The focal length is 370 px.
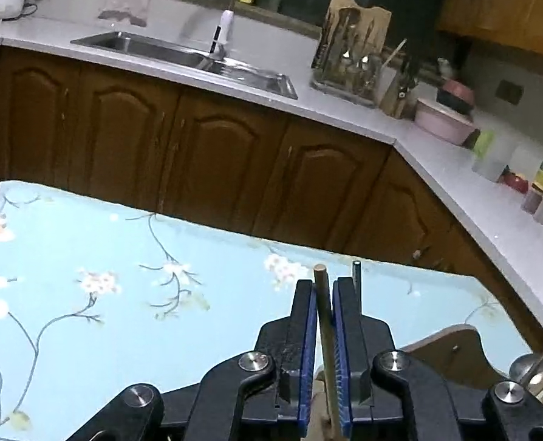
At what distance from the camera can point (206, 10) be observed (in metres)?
1.418

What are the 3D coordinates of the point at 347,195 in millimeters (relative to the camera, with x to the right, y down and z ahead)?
(263, -85, 1292)

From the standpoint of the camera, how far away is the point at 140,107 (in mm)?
1094

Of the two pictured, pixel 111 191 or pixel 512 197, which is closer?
pixel 512 197

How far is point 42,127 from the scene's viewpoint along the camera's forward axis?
1.098m

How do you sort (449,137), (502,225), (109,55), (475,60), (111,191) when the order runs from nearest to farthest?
(502,225)
(109,55)
(111,191)
(449,137)
(475,60)

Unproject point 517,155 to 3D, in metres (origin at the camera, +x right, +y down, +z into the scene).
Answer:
(0.962, -0.246, 1.233)

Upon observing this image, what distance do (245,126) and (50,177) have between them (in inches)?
29.36

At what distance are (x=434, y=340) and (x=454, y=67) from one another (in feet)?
6.300

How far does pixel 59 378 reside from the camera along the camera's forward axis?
0.262m

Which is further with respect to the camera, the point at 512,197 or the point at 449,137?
the point at 449,137

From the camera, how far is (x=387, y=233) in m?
1.115

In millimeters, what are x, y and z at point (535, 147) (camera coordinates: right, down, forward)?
(991, -264, 1143)

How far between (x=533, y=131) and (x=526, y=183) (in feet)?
0.803

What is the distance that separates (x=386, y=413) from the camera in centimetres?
6.8

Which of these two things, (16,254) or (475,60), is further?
(475,60)

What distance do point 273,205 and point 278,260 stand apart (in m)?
0.807

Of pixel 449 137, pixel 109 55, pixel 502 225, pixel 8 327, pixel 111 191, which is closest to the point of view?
pixel 8 327

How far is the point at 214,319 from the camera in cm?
38.3

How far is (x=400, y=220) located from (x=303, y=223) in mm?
388

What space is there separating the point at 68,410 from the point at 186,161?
3.356ft

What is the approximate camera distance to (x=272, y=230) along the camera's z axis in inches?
53.30

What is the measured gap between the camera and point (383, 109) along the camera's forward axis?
1556mm
